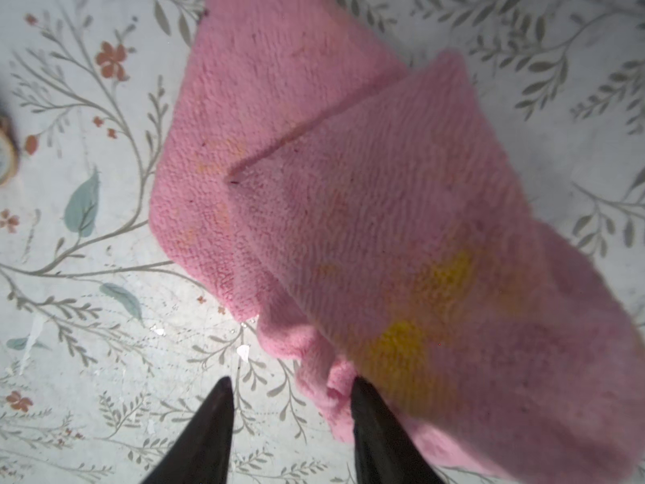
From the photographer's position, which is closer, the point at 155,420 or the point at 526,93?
the point at 526,93

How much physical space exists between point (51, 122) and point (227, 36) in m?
0.09

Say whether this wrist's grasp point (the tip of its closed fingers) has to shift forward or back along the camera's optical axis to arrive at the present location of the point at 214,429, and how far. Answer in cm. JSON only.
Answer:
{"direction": "back", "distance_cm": 2.5}

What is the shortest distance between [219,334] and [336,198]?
0.09m

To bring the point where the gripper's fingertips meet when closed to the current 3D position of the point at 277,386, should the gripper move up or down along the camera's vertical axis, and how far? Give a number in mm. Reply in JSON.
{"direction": "down", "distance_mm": 22}

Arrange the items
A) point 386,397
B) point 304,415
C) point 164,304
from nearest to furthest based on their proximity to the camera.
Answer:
point 386,397 → point 164,304 → point 304,415

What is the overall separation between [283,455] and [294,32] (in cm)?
19.3

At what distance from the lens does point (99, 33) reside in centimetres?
9.7

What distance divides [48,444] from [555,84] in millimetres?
306

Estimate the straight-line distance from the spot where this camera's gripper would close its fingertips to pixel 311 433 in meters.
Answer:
0.07

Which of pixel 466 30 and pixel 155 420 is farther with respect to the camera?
pixel 155 420

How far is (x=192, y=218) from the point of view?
11.0cm

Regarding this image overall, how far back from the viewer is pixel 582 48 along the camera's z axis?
108 mm

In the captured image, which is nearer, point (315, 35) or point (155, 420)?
point (315, 35)

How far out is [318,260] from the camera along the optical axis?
0.281 feet

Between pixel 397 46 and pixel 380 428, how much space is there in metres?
0.12

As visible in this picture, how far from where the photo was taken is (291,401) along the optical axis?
0.14 m

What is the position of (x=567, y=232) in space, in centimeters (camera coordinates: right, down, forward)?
(10.4, -0.4, 12.7)

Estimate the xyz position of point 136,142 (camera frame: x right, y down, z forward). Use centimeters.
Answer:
(-8.0, -4.0, 10.8)

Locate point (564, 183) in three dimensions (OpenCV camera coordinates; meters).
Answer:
(0.098, -0.022, 0.121)

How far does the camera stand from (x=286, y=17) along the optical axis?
0.09 meters

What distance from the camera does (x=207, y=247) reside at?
0.371 feet

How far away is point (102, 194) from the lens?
0.11m

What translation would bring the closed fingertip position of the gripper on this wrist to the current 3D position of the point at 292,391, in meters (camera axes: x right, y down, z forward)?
(-0.007, 0.024, 0.048)

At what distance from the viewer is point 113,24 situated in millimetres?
96

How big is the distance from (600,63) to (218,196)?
6.00 inches

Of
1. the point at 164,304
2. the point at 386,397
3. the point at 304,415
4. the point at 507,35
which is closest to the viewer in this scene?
the point at 386,397
